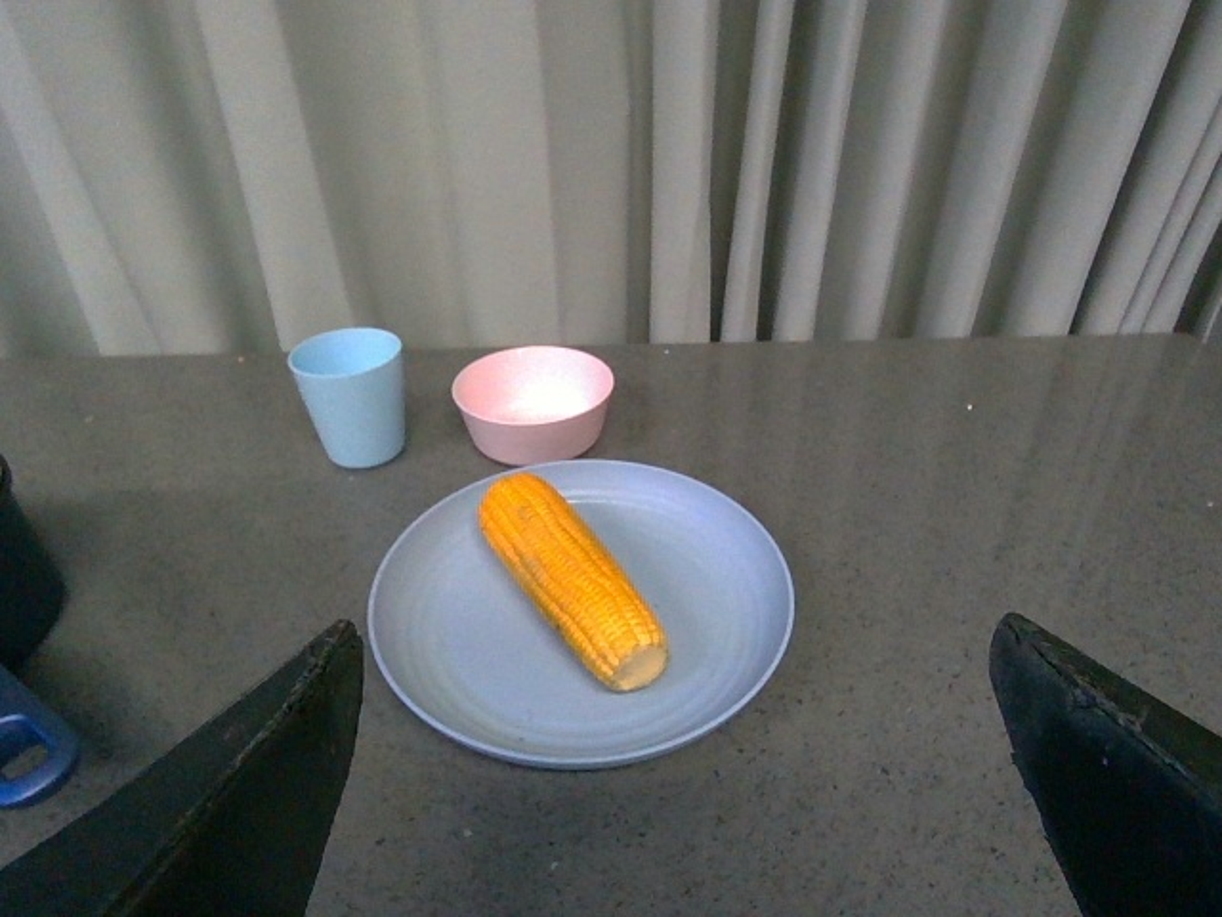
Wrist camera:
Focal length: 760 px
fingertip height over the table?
23.1 cm
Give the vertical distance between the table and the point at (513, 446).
2.1 cm
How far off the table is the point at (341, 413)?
5.0 cm
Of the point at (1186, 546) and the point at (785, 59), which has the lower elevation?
The point at (1186, 546)
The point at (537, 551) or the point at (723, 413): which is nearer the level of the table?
The point at (723, 413)
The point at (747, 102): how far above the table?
21.1 cm
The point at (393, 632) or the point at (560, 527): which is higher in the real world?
The point at (560, 527)
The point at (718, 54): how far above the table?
24.6 cm
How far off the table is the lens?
30.5 cm
